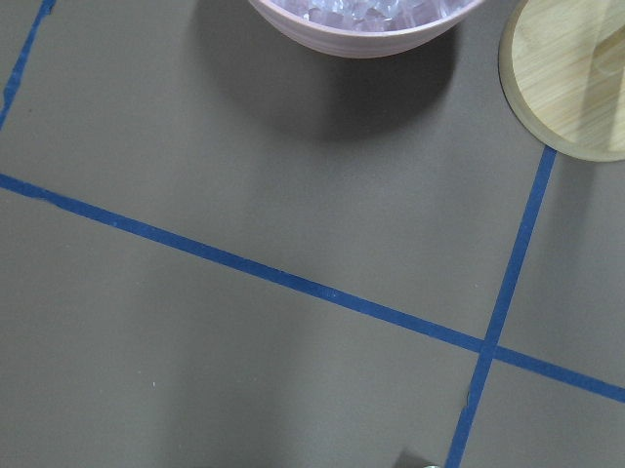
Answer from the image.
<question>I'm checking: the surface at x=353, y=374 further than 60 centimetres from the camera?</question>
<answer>no</answer>
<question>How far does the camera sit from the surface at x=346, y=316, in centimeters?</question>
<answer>32.9</answer>
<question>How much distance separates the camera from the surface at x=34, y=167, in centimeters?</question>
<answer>33.5</answer>
